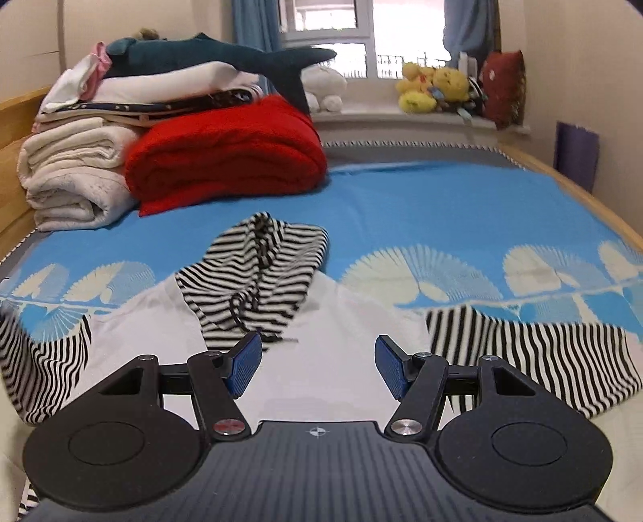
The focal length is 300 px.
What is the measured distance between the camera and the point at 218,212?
753 millimetres

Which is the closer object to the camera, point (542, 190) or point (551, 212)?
point (551, 212)

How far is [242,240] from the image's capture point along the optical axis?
1.812ft

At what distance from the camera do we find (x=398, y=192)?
763mm

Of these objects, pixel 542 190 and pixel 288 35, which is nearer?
pixel 542 190

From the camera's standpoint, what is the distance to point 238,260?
52.7 centimetres

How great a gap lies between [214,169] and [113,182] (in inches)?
13.79

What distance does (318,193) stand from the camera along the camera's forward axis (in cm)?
79.6

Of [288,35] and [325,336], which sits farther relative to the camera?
[288,35]

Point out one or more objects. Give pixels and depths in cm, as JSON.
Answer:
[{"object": "red blanket", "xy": [228, 157], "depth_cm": 71.1}, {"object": "dark plush shark", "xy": [217, 54], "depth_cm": 73.2}, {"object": "blue patterned bedspread", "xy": [422, 209], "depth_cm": 68.0}]

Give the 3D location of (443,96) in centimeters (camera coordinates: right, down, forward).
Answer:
(56.3, -78.5, 111.4)

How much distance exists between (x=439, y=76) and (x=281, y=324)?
1.305 m

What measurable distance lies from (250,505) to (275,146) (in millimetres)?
757

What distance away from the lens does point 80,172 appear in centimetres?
69.9

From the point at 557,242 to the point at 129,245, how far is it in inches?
41.09

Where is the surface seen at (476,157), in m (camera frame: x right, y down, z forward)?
(0.631, -0.451, 1.027)

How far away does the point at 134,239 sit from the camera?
0.686 m

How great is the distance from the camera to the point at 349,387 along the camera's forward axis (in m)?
0.320
